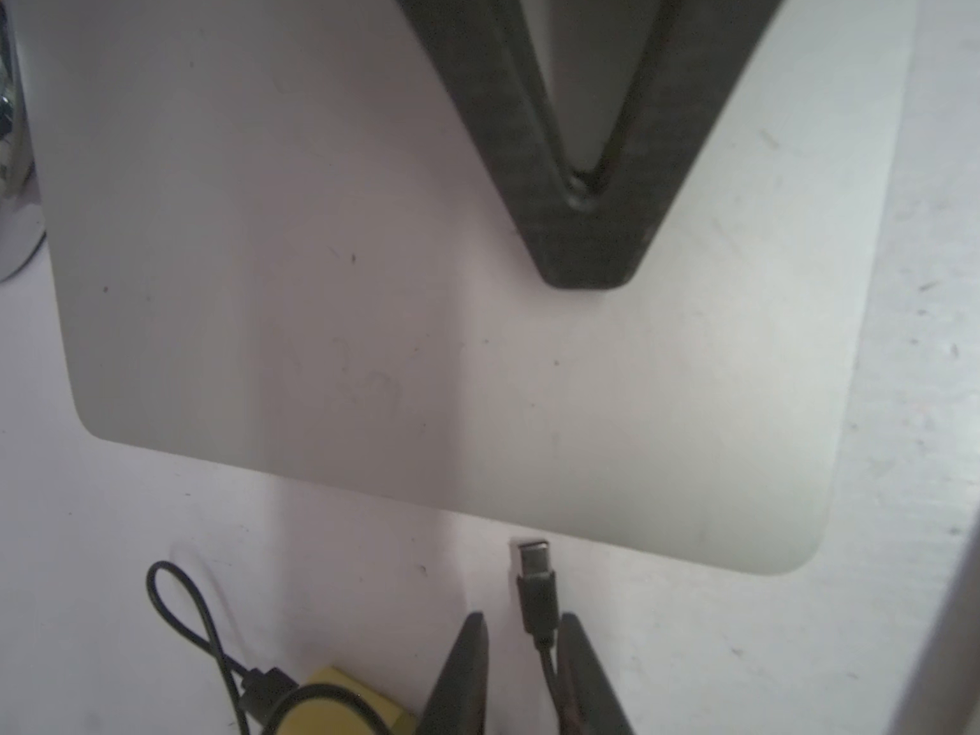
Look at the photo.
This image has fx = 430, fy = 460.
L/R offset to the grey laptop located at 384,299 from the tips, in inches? 1.0 in left, approximately.
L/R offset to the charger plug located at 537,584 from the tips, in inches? 0.4 in right, approximately.
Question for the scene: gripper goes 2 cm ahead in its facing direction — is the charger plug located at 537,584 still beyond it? no
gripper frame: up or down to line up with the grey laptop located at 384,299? Go up.
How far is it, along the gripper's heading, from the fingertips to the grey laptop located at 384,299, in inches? 1.3 in.
